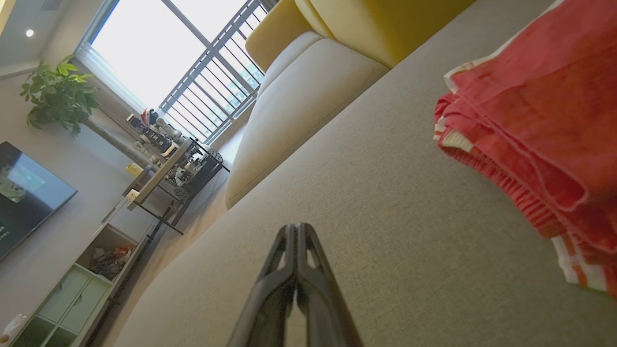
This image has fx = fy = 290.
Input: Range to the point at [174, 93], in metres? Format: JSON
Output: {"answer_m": 4.175}
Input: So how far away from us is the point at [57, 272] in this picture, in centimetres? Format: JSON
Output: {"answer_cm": 214.5}
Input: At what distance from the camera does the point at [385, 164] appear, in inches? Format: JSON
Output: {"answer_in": 11.1}
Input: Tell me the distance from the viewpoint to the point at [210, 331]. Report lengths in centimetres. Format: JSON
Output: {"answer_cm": 29.3}
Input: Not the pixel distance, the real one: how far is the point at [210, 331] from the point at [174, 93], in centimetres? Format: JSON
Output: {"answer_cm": 450.0}
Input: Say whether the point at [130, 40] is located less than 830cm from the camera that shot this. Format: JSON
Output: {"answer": true}
